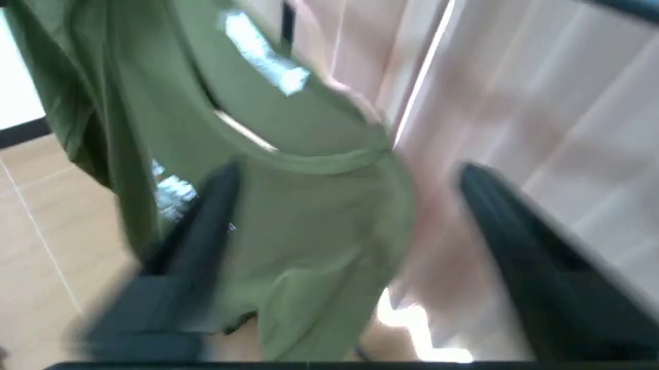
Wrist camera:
Input: I wonder if the spot at pixel 349,63 is further away from the camera than the spot at pixel 106,244.
[A] No
[B] Yes
Output: A
Input: What is the distance between the camera and the spot at pixel 85,306?
[A] 69.8 centimetres
[B] 99.6 centimetres
Output: B
Input: Out of the spot at pixel 352,71 and the spot at pixel 482,348, which is closer in?
[A] the spot at pixel 352,71
[B] the spot at pixel 482,348
Output: A
Input: Tell me whether the spot at pixel 91,195 is closer to the camera than the spot at pixel 562,39.
[A] No
[B] Yes
Output: A
Input: How much distance lies between the spot at pixel 349,63 and the spot at pixel 352,71, point to point?
Output: 1.6 centimetres
